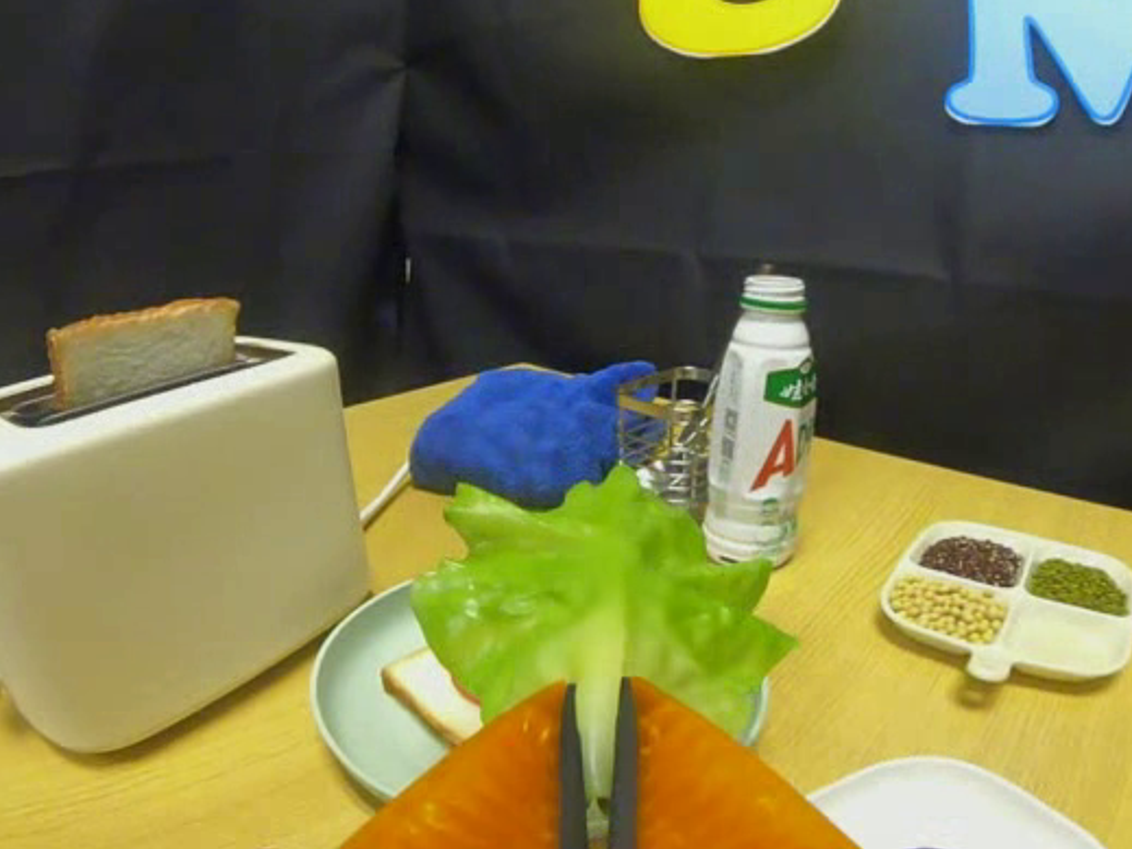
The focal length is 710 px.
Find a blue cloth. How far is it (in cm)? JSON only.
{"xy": [524, 431], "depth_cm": 56.7}
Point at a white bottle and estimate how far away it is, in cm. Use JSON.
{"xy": [766, 422], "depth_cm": 43.0}
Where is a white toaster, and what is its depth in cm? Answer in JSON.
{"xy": [138, 566], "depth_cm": 25.1}
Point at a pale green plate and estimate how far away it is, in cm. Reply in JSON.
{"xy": [345, 697], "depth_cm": 29.0}
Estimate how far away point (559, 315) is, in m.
1.01
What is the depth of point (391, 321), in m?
1.25
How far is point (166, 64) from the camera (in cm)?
78.5
